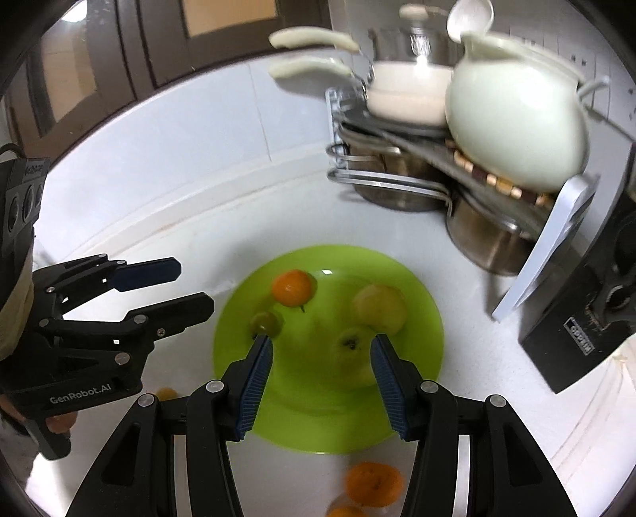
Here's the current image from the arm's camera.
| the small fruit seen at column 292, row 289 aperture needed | 1.6 inches |
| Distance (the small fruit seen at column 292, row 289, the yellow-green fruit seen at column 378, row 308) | 3.3 inches |
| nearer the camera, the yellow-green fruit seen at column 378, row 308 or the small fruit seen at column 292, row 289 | the yellow-green fruit |
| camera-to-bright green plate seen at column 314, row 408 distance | 7.2 inches |
